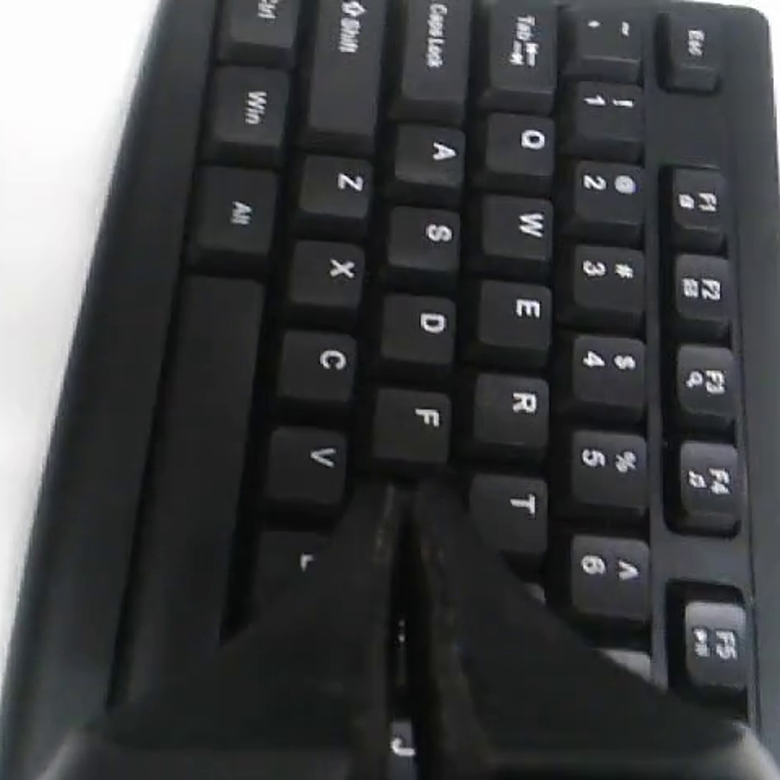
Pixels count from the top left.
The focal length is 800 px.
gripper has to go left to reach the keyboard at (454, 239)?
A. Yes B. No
B
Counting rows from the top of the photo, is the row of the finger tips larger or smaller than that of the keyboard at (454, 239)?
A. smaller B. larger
B
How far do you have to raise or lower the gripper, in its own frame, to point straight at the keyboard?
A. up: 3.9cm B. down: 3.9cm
A
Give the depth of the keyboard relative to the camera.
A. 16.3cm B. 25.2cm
A
